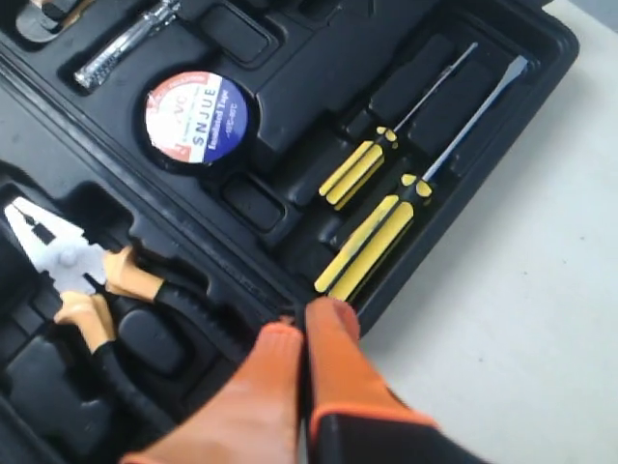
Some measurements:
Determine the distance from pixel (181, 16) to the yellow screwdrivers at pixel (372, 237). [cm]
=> 15.7 cm.
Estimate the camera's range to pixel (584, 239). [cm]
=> 25.9 cm.
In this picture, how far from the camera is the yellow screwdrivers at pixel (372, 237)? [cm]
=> 22.7 cm.
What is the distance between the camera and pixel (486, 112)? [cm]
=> 25.5 cm.
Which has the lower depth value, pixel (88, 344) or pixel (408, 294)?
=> Pixel (88, 344).
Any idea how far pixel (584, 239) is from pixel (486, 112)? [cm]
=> 8.7 cm.
